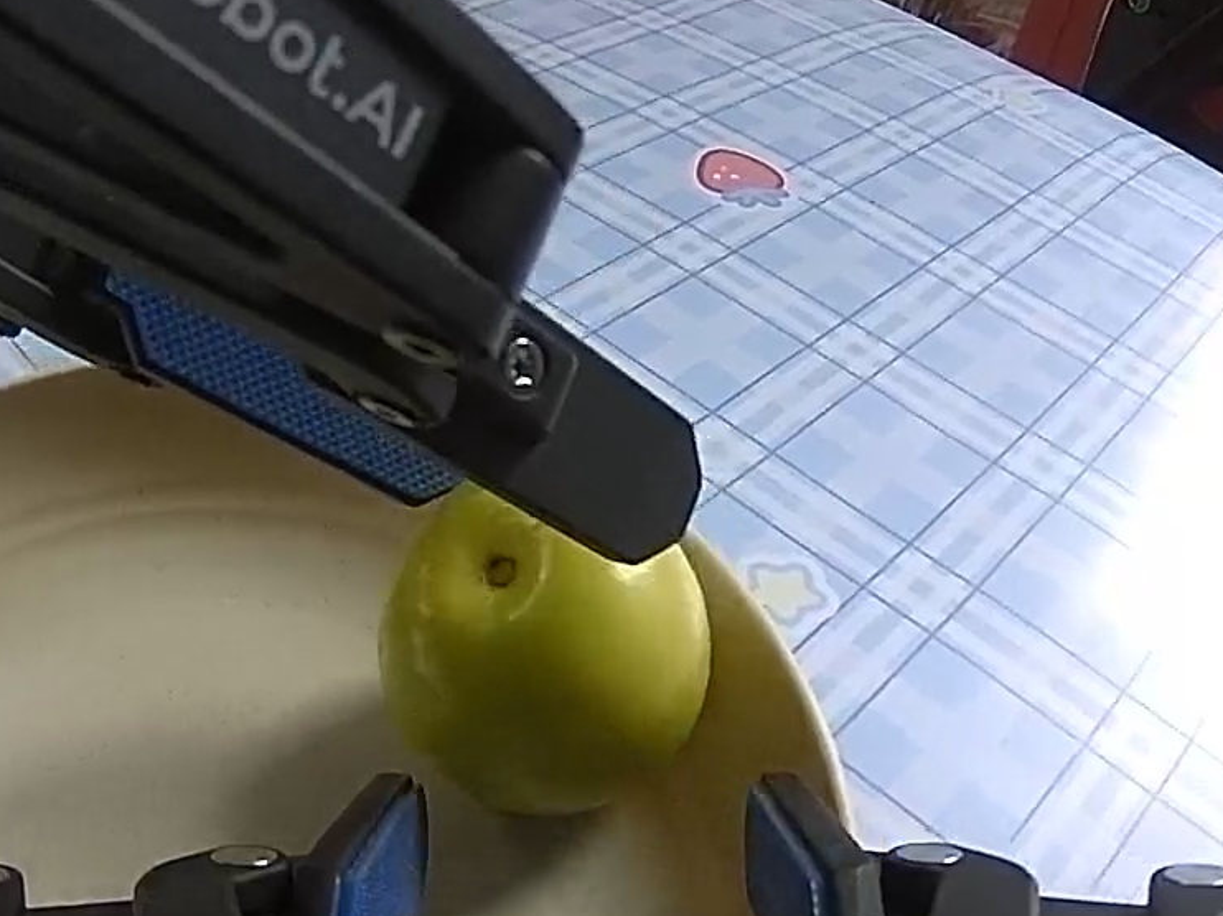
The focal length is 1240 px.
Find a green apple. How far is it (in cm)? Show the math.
Pixel: (548, 671)
Endpoints: (382, 616), (698, 711)
Size in the image = √((698 − 382)² + (711 − 616)²) = 330 px
Real size ≈ 4.5 cm
Depth = focal length × real size / size in the image = 1240 × 4.5 / 330 = 16.9 cm
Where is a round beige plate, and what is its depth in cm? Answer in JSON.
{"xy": [71, 633], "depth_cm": 20.0}
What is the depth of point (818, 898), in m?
0.101
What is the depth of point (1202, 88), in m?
1.011
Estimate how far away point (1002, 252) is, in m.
0.312
